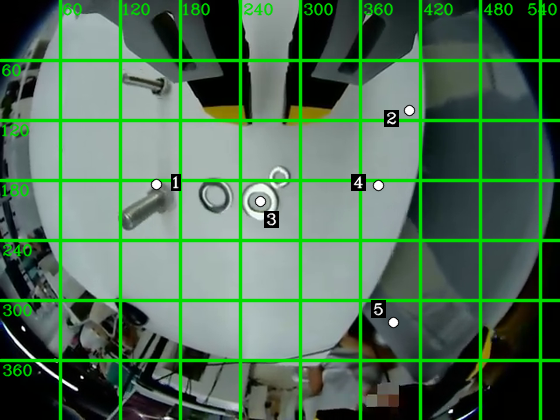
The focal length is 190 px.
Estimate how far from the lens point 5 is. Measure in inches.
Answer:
7.1
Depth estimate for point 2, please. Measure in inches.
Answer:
5.1
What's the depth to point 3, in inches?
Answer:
6.9
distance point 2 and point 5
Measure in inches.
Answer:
10.3
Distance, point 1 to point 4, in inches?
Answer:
9.2
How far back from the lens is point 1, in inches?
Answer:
6.9
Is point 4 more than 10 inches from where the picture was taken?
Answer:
No
